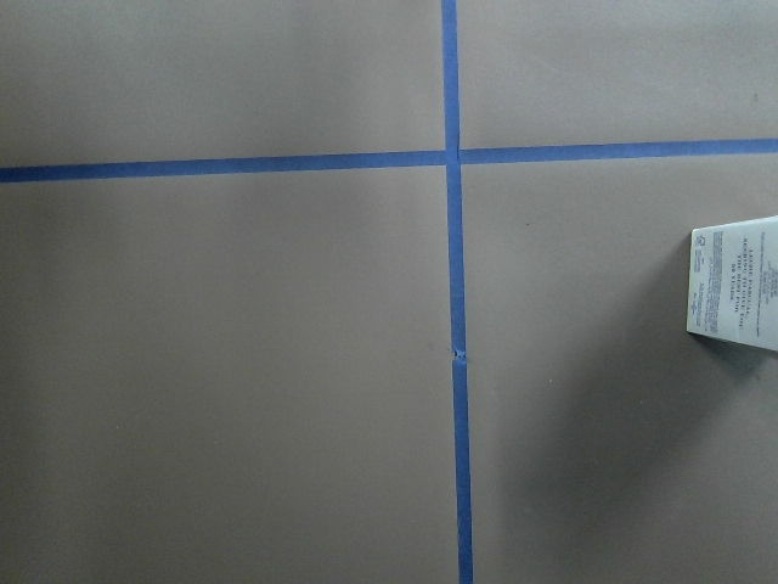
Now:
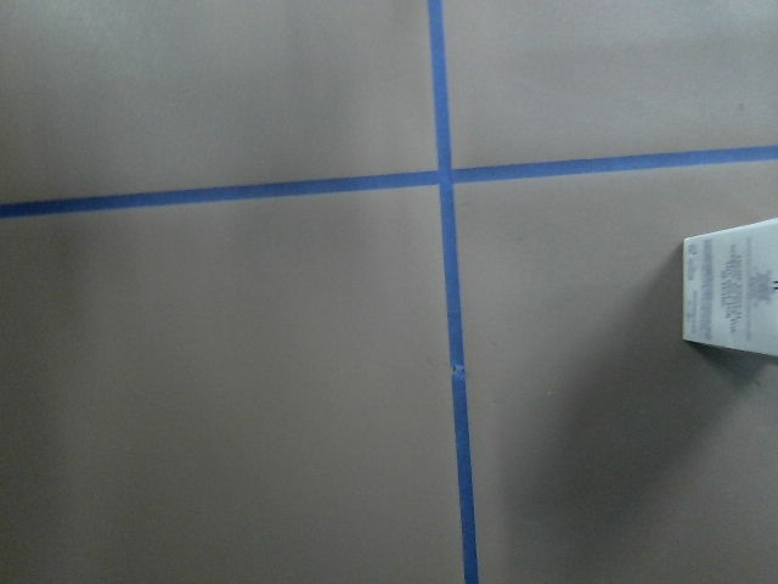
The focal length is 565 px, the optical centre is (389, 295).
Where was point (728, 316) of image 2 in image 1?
[737, 311]
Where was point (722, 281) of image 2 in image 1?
[732, 275]
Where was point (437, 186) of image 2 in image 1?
[444, 167]
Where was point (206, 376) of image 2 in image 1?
[199, 356]
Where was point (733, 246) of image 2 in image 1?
[745, 239]
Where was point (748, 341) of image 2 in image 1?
[757, 336]
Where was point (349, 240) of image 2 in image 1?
[351, 219]
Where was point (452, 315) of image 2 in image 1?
[455, 300]
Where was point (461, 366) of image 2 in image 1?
[462, 352]
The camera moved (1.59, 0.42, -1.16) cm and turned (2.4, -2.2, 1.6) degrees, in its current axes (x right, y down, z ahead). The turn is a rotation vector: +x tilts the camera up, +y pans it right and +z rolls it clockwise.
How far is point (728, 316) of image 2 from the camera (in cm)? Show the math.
Same point in image 1: (737, 311)
Lens distortion: small
Corrected for the turn = (737, 311) rotated by (-2.4, 2.2, -1.6) degrees = (769, 325)
Parallax in x = 769 - 728 = 41 px
Pixels from centre = 769 - 389 = 380 px
Depth = (focal length * move right - pixels from centre * move ahead) / parallax = (565 * 1.59 - 380 * (-1.16)) / 41 = (898.35 - (-440.8)) / 41 = 1339.15 / 41 = 32.7 cm
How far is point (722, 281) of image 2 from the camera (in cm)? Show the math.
Same point in image 1: (732, 275)
Lens distortion: small
Corrected for the turn = (732, 275) rotated by (-2.4, 2.2, -1.6) degrees = (762, 288)
Parallax in x = 762 - 722 = 40 px
Pixels from centre = 762 - 389 = 373 px
Depth = (focal length * move right - pixels from centre * move ahead) / parallax = (565 * 1.59 - 373 * (-1.16)) / 40 = (898.35 - (-432.68)) / 40 = 1331.03 / 40 = 33.3 cm
